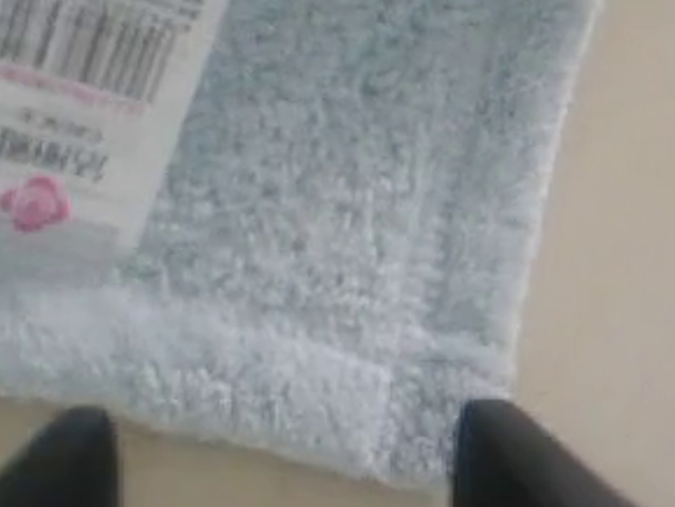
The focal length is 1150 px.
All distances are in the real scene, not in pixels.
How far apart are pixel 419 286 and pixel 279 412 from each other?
31 mm

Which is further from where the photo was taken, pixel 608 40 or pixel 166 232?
pixel 608 40

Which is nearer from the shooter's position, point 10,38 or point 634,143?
point 10,38

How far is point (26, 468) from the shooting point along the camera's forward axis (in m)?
0.098

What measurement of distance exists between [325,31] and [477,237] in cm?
4.2

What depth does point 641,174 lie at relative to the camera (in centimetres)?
20.2

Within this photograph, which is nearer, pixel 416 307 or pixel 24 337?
pixel 24 337

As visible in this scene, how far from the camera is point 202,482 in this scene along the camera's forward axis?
168 mm

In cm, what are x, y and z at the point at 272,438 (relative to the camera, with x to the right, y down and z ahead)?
(-1.0, 2.7, 17.1)

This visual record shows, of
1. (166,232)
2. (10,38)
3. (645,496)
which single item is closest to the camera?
(10,38)

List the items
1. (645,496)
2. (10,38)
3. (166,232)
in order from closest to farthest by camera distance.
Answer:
(10,38) → (166,232) → (645,496)

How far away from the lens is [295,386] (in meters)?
0.173

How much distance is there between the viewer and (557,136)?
193 millimetres

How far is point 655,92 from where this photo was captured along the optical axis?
0.204 meters

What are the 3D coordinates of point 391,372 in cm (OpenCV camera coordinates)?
(0.8, 1.9, 18.0)

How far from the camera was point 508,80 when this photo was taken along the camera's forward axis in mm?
187

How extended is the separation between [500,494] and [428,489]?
8.1 centimetres

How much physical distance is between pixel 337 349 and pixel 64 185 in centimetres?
4.8

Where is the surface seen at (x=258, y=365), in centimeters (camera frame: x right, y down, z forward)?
(-1.2, 1.7, 17.1)

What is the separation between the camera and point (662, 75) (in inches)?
8.07

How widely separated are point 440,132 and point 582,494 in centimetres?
9.8

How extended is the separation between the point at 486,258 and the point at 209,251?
0.153 ft

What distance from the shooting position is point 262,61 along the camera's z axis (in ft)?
0.564
